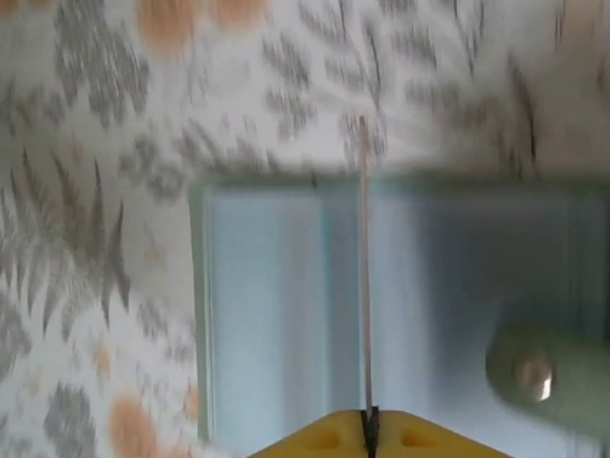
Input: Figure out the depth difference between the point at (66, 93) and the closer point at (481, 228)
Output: approximately 13.8 centimetres
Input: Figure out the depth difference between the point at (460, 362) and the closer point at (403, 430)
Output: approximately 7.1 centimetres
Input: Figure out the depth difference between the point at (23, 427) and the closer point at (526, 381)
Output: approximately 22.4 centimetres
